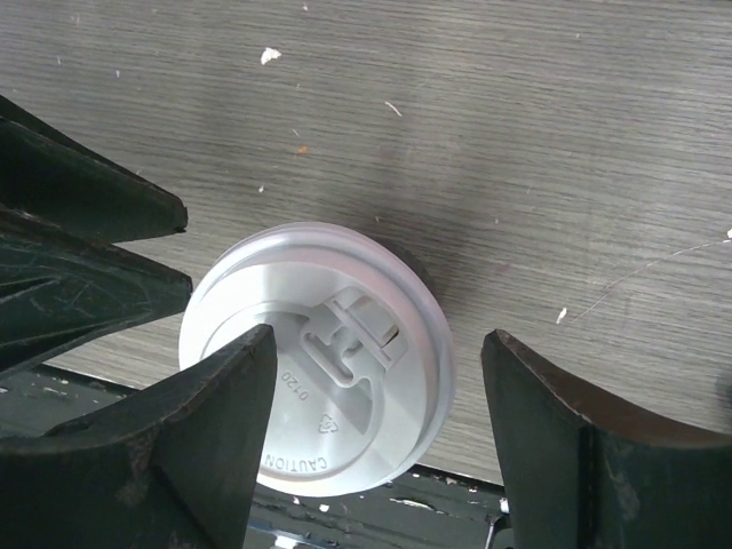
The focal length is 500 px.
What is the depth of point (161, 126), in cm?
25.1
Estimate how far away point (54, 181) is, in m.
0.16
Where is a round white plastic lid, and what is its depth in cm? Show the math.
Position in the image: (308, 279)
Opposite edges: (244, 240), (402, 472)
Apparent size = √((402 − 244)² + (472 − 240)²) = 281 px
Physical size ≈ 8.3 cm
Distance from the camera = focal length × physical size ÷ apparent size = 500 × 8.3 ÷ 281 = 14.8 cm
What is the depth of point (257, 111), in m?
0.24
